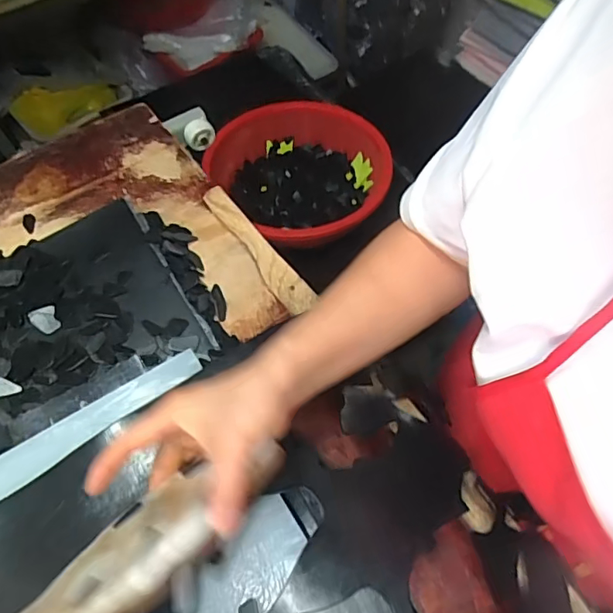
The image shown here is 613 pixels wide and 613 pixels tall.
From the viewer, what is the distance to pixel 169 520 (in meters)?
0.34

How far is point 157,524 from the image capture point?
1.122 ft

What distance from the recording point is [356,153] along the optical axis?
120.5cm

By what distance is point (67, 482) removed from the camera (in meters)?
0.42

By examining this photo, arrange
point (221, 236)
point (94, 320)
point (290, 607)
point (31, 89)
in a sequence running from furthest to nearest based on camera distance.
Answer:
1. point (31, 89)
2. point (221, 236)
3. point (94, 320)
4. point (290, 607)

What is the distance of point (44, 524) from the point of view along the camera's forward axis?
1.342ft

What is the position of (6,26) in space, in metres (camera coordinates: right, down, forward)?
(-0.715, -0.667, 1.228)

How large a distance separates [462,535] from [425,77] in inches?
70.16

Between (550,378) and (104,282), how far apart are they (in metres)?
0.47

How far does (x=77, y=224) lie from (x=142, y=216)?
0.08 m

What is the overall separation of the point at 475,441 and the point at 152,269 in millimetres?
388

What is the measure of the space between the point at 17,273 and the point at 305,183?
724 mm

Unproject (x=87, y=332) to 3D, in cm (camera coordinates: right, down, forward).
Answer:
(-23.3, 2.8, 54.8)

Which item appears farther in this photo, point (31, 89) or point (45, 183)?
point (31, 89)

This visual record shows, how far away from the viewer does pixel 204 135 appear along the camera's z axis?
2.504 feet

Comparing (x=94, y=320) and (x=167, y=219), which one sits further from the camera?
(x=167, y=219)

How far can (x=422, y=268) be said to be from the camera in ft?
1.34

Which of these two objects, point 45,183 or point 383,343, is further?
point 45,183

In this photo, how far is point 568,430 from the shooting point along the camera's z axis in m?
0.27

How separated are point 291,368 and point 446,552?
0.23 meters

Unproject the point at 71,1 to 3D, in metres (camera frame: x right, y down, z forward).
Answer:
(-0.587, -0.763, 1.288)

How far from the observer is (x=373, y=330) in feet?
1.30

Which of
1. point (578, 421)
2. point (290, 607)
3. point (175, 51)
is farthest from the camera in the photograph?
point (175, 51)
